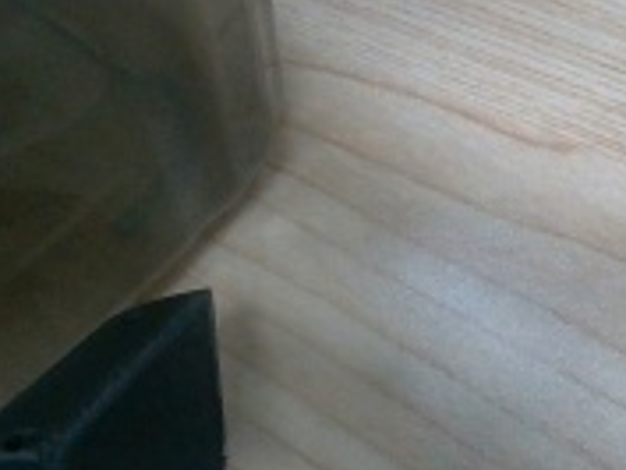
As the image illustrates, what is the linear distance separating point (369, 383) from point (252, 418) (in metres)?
0.016

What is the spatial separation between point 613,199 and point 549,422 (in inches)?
1.50

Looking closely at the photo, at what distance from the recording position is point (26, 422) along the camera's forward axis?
68mm

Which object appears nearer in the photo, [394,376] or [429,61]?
[394,376]

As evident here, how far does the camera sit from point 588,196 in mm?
115

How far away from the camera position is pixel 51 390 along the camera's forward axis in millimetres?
73

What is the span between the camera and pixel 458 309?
0.108 metres

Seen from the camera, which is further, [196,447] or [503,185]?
[503,185]

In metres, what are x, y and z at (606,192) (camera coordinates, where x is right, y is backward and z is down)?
(0.046, -0.115, -0.007)

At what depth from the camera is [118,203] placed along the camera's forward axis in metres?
0.123

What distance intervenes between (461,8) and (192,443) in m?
0.094

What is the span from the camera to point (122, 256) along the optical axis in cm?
12.0

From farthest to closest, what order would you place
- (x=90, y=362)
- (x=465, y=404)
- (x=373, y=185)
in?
(x=373, y=185), (x=465, y=404), (x=90, y=362)

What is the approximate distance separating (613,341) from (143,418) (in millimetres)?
63

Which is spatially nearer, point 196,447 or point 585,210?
point 196,447

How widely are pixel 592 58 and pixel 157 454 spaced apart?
98 millimetres

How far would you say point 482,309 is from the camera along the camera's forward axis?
10.8 centimetres

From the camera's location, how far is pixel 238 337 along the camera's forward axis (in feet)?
0.366

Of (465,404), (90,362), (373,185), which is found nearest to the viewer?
(90,362)

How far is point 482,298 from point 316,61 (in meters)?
0.054

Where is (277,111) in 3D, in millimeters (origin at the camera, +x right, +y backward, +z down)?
(-5, -134, -20)

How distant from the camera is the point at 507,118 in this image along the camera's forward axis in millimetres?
126

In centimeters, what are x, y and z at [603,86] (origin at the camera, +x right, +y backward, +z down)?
(4.9, -12.7, -2.5)
